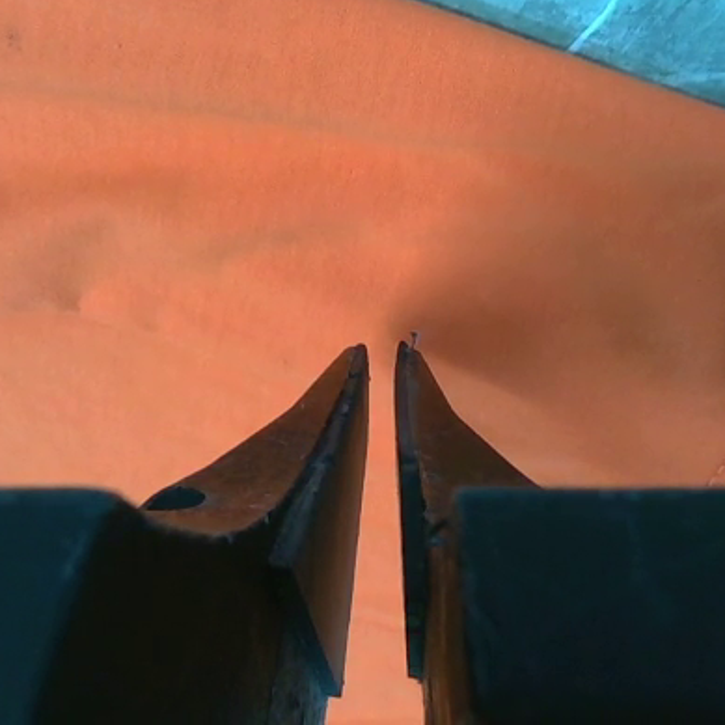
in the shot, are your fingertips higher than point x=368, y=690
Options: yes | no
yes
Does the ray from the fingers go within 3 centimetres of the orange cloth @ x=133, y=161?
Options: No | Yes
No
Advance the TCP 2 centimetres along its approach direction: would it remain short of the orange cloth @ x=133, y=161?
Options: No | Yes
Yes
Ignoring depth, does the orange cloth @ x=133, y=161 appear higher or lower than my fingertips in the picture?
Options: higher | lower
higher
